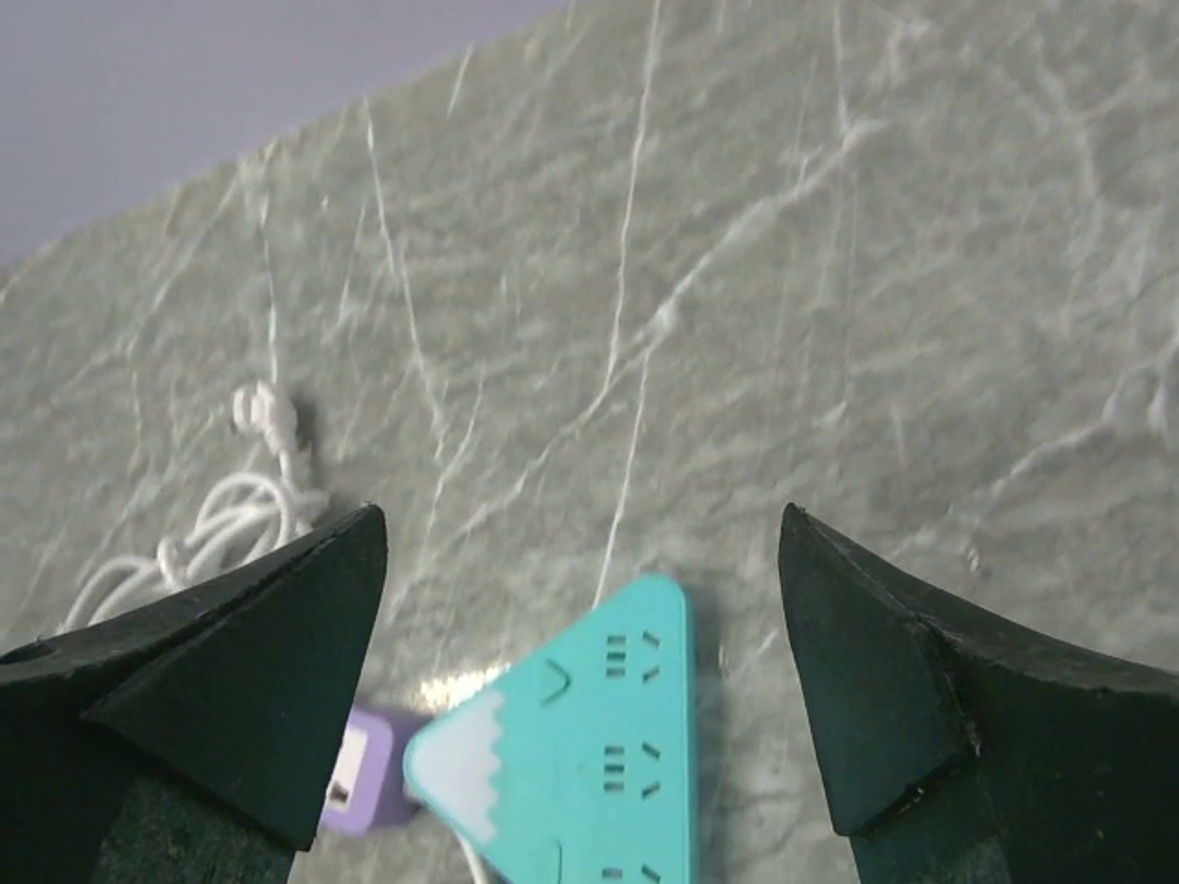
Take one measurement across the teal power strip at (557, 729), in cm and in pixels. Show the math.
True size ~ 11.0 cm
Opposite edges: (422, 729), (693, 729)
Size in the image = 693 - 422 = 271 px
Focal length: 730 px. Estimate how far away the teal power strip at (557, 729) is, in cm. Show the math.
Depth = focal length * true size / size in the image = 730 * 11.0 / 271 = 29.6 cm
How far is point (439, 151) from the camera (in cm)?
49.2
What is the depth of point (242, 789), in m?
0.093
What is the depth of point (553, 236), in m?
0.428
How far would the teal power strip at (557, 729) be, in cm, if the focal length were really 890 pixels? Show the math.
Depth = focal length * true size / size in the image = 890 * 11.0 / 271 = 36.1 cm
